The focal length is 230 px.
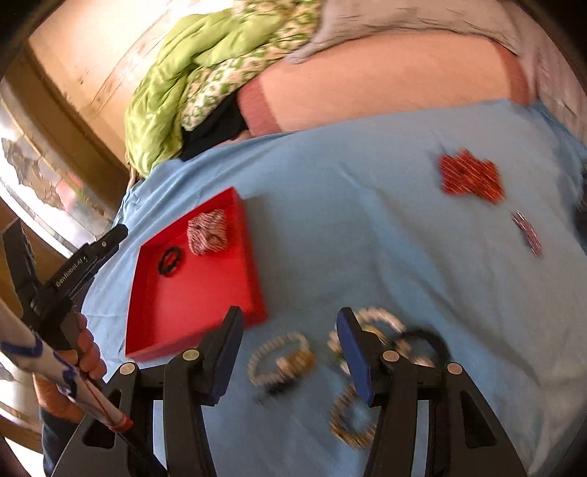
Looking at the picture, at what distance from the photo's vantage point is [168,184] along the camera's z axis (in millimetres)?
522

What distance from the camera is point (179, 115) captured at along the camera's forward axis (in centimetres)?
54.2

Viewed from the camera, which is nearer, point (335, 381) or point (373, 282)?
point (335, 381)

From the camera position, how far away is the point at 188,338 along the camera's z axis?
0.767 feet

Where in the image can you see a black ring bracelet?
(171, 259)

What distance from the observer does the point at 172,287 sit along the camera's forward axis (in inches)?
13.15

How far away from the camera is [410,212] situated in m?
0.237

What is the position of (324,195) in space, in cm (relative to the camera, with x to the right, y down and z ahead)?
(5.1, -8.3, 31.1)

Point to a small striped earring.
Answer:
(528, 231)

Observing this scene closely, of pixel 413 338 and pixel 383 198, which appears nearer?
pixel 413 338

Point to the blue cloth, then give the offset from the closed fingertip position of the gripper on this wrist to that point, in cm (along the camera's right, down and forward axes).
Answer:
(367, 239), offset (8.7, -5.3, 11.6)

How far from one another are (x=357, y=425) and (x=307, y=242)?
0.690 feet

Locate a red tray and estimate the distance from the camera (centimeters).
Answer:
(191, 316), 28.5 centimeters

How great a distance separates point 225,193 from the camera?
0.368 meters

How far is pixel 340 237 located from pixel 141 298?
1.149ft

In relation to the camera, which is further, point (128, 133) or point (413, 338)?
point (128, 133)

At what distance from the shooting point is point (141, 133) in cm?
54.1

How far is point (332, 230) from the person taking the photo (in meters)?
0.272

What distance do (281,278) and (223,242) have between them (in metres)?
0.119

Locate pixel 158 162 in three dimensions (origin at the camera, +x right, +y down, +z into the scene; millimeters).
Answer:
(-417, -291, 590)

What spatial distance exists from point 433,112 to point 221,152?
0.514m
